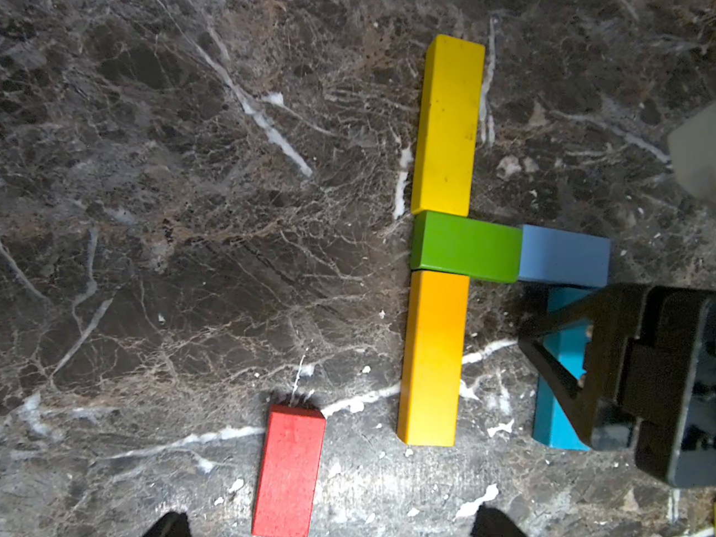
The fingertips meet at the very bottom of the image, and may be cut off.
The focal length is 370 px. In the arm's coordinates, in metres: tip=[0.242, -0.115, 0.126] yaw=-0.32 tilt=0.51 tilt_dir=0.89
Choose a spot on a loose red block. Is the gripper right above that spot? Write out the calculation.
Loose red block: at (290, 472)
Where the gripper would land: (289, 420)
Offset right in the picture ≈ 0.000 m
Offset up in the picture ≈ -0.026 m
Picture right, in the arm's axes = (cos(yaw), sin(yaw)) = (cos(-0.32), sin(-0.32)) = (0.949, -0.315)
Picture up, in the arm's axes = (-sin(yaw), cos(yaw)) = (0.315, 0.949)
Move = offset right × picture right + offset up × picture up = 0.000 × (0.949, -0.315) + (-0.026) × (0.315, 0.949) = (-0.008, -0.025) m
Goal = tip + move = (0.242, -0.115) + (-0.008, -0.025) = (0.234, -0.140) m
Length of the move = √((-0.008)² + (-0.025)²) = 0.026 m
Lined up (within 0.02 m)? 0.026 ≥ 0.02, so no
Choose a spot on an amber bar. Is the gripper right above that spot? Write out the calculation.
Amber bar: at (430, 358)
Where the gripper would land: (289, 420)
Offset right in the picture ≈ 0.077 m
Offset up in the picture ≈ 0.028 m
Picture right, in the arm's axes = (cos(yaw), sin(yaw)) = (cos(-0.32), sin(-0.32)) = (0.949, -0.315)
Picture up, in the arm's axes = (-sin(yaw), cos(yaw)) = (0.315, 0.949)
Move = offset right × picture right + offset up × picture up = 0.077 × (0.949, -0.315) + 0.028 × (0.315, 0.949) = (0.082, 0.002) m
Goal = tip + move = (0.242, -0.115) + (0.082, 0.002) = (0.324, -0.113) m
Length of the move = √(0.082² + 0.002²) = 0.082 m
Lined up (within 0.02 m)? 0.082 ≥ 0.02, so no
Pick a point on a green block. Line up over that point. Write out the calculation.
Green block: at (465, 248)
Where the gripper would land: (289, 420)
Offset right in the picture ≈ 0.097 m
Offset up in the picture ≈ 0.085 m
Picture right, in the arm's axes = (cos(yaw), sin(yaw)) = (cos(-0.32), sin(-0.32)) = (0.949, -0.315)
Picture up, in the arm's axes = (-sin(yaw), cos(yaw)) = (0.315, 0.949)
Move = offset right × picture right + offset up × picture up = 0.097 × (0.949, -0.315) + 0.085 × (0.315, 0.949) = (0.119, 0.050) m
Goal = tip + move = (0.242, -0.115) + (0.119, 0.050) = (0.361, -0.065) m
Length of the move = √(0.119² + 0.050²) = 0.129 m
Lined up already (within 0.02 m)? 0.129 ≥ 0.02, so no
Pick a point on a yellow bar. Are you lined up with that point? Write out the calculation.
Yellow bar: at (447, 123)
Where the gripper would land: (289, 420)
Offset right in the picture ≈ 0.087 m
Offset up in the picture ≈ 0.149 m
Picture right, in the arm's axes = (cos(yaw), sin(yaw)) = (cos(-0.32), sin(-0.32)) = (0.949, -0.315)
Picture up, in the arm's axes = (-sin(yaw), cos(yaw)) = (0.315, 0.949)
Move = offset right × picture right + offset up × picture up = 0.087 × (0.949, -0.315) + 0.149 × (0.315, 0.949) = (0.129, 0.114) m
Goal = tip + move = (0.242, -0.115) + (0.129, 0.114) = (0.371, -0.001) m
Length of the move = √(0.129² + 0.114²) = 0.172 m
Lined up (within 0.02 m)? 0.172 ≥ 0.02, so no
